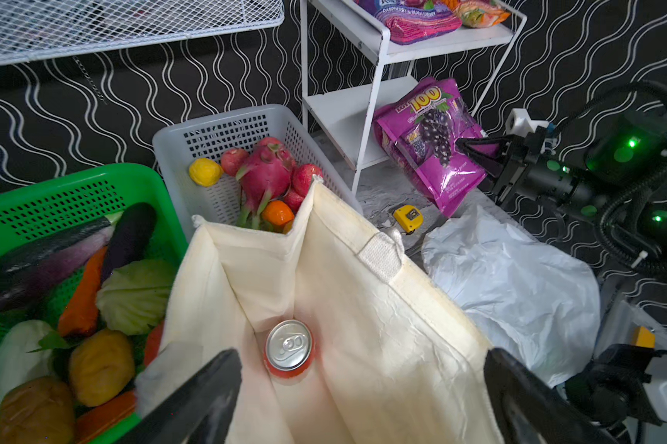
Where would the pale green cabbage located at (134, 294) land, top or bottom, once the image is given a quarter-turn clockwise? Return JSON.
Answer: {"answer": "top"}
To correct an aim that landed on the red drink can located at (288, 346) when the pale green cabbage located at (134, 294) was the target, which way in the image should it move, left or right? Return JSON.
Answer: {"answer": "left"}
